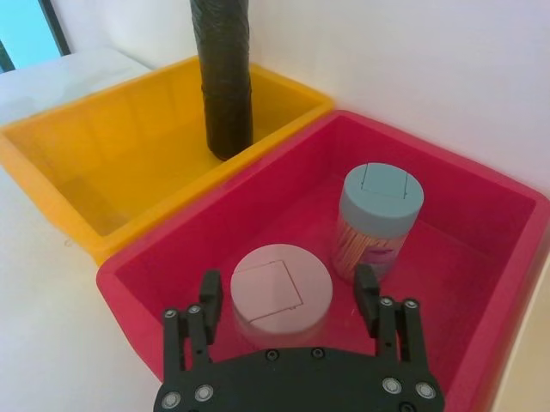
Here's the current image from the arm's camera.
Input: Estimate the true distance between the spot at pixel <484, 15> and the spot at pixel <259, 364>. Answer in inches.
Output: 9.4 inches.
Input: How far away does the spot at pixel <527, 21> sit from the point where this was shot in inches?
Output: 7.7 inches.
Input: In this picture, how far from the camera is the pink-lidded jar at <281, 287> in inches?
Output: 6.3 inches.
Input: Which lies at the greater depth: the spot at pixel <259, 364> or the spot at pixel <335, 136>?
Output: The spot at pixel <335, 136>.
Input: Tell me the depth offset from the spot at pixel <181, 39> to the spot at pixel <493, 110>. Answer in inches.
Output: -7.4 inches.
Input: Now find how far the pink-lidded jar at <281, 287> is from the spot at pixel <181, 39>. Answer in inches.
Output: 15.0 inches.
